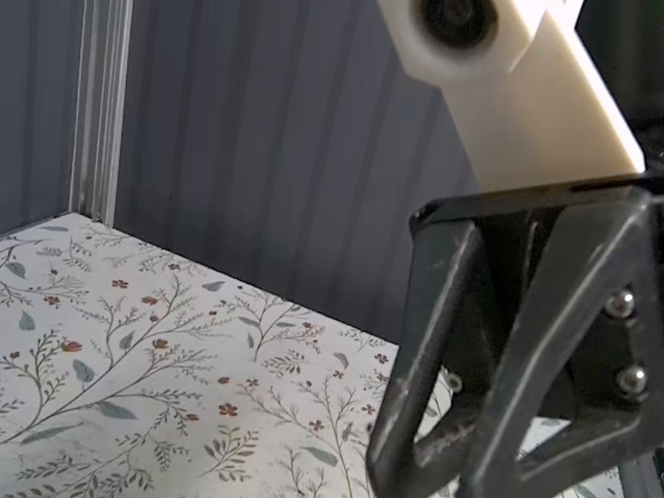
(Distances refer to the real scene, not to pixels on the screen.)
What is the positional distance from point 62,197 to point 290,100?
1.064 feet

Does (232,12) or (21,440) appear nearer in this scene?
(21,440)

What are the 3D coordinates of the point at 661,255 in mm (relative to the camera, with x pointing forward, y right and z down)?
(156, 96, 2)

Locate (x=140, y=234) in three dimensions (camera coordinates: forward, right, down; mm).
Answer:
(827, -254, -15)

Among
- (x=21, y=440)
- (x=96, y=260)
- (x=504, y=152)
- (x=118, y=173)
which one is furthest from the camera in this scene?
(x=118, y=173)

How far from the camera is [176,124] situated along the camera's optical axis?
76.0cm

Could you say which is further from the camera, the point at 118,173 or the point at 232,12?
the point at 118,173

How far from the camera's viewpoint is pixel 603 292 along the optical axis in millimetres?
135

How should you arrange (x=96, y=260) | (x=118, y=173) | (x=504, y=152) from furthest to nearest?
(x=118, y=173) > (x=96, y=260) > (x=504, y=152)

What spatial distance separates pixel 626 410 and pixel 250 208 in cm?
64.2

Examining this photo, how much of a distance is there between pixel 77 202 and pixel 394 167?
0.43 meters

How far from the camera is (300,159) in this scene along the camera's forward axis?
716mm

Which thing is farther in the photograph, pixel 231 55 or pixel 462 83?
pixel 231 55

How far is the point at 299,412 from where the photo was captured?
0.53 metres

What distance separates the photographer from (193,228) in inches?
31.29

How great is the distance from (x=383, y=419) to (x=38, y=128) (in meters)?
0.69

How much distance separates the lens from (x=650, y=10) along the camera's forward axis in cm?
18.9

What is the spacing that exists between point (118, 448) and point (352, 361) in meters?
0.26

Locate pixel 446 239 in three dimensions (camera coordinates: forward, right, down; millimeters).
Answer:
(173, 36, -2)

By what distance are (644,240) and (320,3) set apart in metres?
0.58

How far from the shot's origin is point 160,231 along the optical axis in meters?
0.81

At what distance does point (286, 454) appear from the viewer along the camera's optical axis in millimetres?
482

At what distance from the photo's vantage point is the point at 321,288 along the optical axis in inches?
29.69
